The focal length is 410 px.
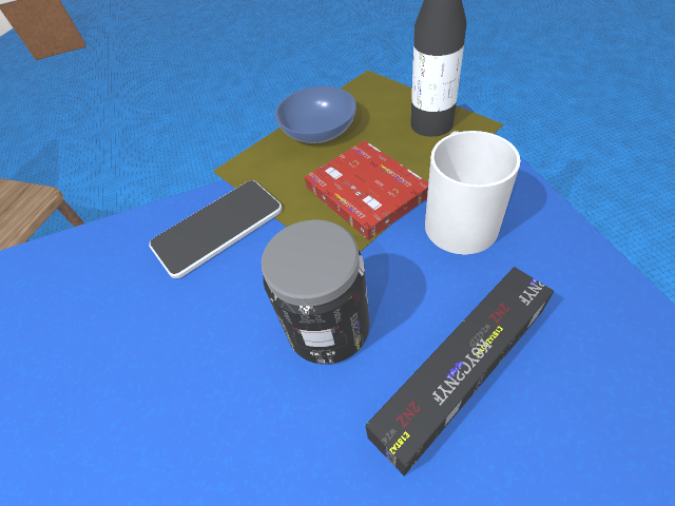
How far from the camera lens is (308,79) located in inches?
85.74

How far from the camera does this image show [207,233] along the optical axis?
1.631ft

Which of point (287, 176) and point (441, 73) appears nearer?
point (441, 73)

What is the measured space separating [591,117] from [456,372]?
6.062 feet

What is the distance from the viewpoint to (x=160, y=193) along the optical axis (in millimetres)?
1745

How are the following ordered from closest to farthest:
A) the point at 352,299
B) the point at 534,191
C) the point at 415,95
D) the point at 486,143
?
the point at 352,299 < the point at 486,143 < the point at 534,191 < the point at 415,95

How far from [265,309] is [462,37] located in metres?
0.384

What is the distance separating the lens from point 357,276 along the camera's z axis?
32.1 centimetres

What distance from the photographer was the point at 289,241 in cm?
32.9

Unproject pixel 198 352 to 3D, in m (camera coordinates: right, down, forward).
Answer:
(-0.139, 0.100, 0.412)

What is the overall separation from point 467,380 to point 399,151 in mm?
339

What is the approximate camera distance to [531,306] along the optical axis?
1.176 ft

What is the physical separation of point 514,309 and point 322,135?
33.4 centimetres

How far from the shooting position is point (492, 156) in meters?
0.429

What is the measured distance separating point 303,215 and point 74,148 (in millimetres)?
2017

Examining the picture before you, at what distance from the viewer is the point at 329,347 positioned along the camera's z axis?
0.356 meters

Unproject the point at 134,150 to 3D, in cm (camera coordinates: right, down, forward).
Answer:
(-96.5, -48.9, 195.7)

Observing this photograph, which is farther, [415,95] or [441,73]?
[415,95]

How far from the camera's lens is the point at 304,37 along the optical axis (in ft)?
8.129

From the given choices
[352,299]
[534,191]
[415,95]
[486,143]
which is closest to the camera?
[352,299]

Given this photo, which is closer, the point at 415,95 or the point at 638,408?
the point at 638,408

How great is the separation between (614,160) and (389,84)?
1.337 meters

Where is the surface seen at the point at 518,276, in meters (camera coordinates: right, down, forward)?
(0.166, 0.022, 0.378)
